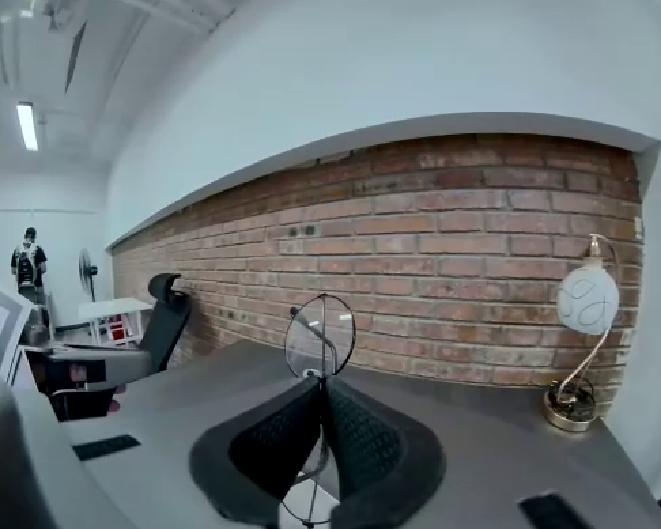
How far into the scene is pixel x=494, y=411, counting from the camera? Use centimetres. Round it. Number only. 34
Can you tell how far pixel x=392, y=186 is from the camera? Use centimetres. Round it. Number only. 57
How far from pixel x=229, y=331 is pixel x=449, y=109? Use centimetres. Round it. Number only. 117
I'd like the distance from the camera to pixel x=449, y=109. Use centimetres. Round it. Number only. 37
